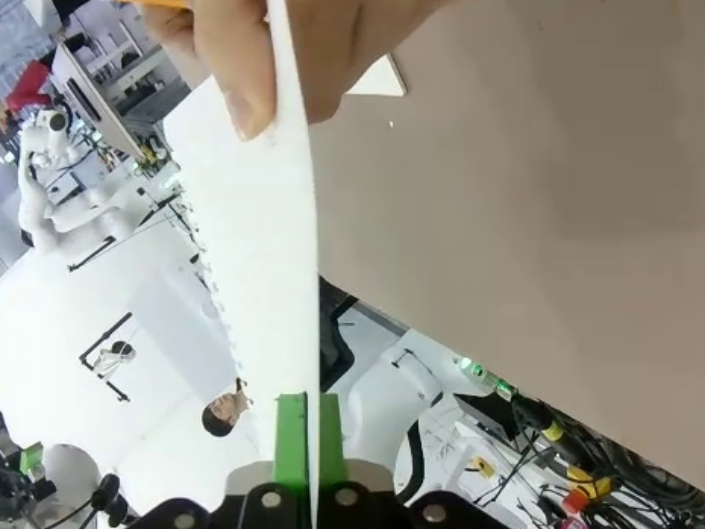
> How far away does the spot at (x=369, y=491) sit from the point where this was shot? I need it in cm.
10.6 centimetres or so.
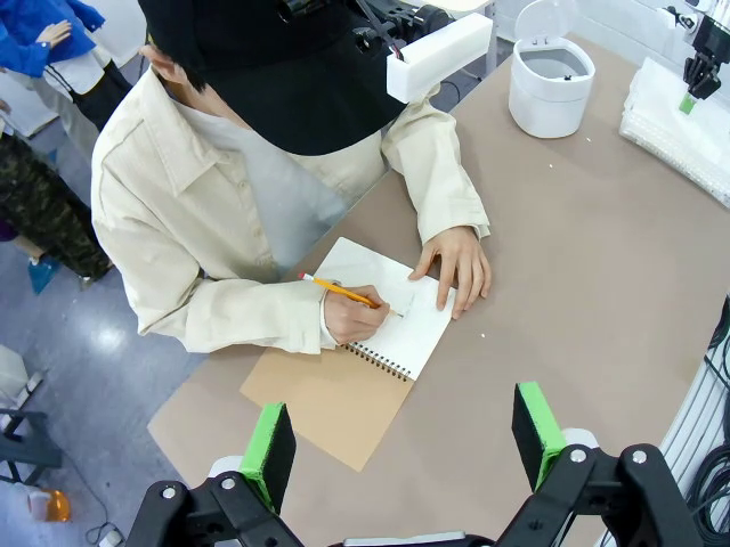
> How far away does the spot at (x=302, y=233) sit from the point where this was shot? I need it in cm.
67.5 centimetres or so.
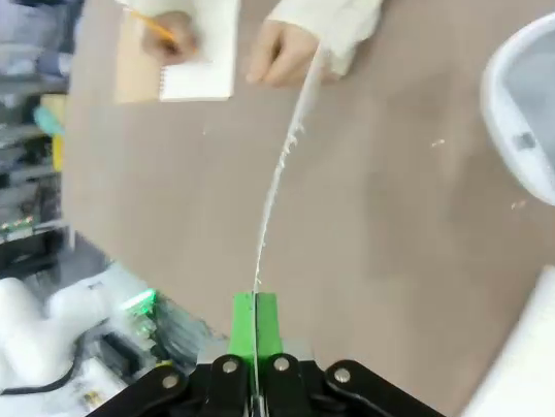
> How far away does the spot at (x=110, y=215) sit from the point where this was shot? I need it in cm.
69.8 centimetres or so.
